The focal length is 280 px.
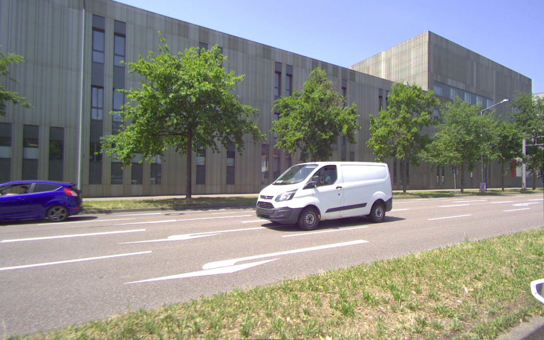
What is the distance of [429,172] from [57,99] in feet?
140

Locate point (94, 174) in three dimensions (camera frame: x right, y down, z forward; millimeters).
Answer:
(-12546, 148, 19521)

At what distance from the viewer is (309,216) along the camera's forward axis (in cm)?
795

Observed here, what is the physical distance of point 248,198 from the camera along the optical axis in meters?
17.3

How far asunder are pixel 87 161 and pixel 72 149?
115cm

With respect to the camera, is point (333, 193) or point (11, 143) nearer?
point (333, 193)

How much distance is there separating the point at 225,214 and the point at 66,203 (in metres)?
5.60

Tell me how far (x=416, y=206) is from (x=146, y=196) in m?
15.8

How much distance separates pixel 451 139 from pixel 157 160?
3051 cm

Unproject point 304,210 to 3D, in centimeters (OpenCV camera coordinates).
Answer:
(85, 105, 783)

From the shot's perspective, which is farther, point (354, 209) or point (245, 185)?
point (245, 185)

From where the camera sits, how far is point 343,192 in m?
8.58

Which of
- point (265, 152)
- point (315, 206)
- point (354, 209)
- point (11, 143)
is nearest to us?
point (315, 206)

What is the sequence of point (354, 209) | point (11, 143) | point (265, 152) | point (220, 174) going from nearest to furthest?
point (354, 209) → point (11, 143) → point (220, 174) → point (265, 152)

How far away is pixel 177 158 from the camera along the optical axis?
22.4 meters

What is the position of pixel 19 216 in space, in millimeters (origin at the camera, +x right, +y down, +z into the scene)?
(-8474, 1406, 9294)

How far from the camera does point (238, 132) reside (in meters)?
16.9

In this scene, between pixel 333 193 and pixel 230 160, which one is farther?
pixel 230 160

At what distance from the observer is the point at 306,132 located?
2168 cm

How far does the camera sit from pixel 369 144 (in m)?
27.9

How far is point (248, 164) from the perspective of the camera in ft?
83.9

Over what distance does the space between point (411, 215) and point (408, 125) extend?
16.7 meters

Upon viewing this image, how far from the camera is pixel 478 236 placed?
6561mm
